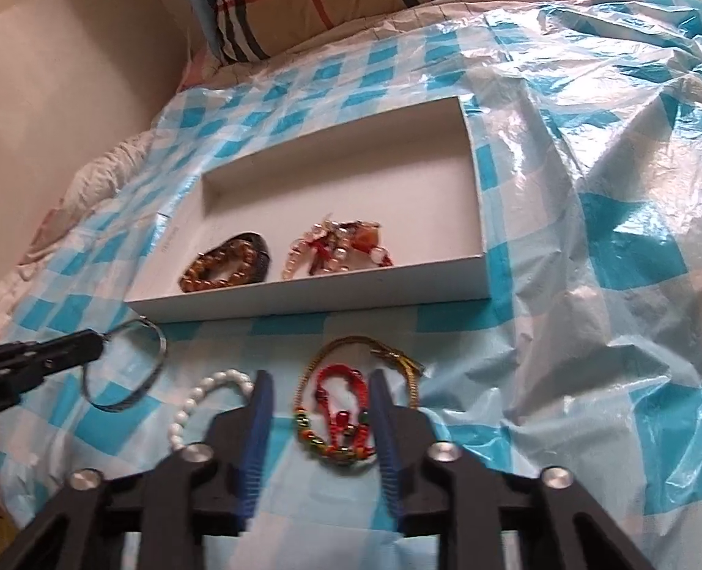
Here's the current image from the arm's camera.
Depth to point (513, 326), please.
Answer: about 0.177 meters
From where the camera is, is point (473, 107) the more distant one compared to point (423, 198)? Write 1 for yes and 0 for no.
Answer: 1
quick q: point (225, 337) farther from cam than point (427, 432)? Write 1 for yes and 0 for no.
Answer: 1
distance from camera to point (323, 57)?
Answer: about 0.711 meters
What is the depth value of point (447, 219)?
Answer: about 0.248 meters
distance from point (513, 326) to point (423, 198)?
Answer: about 0.128 meters
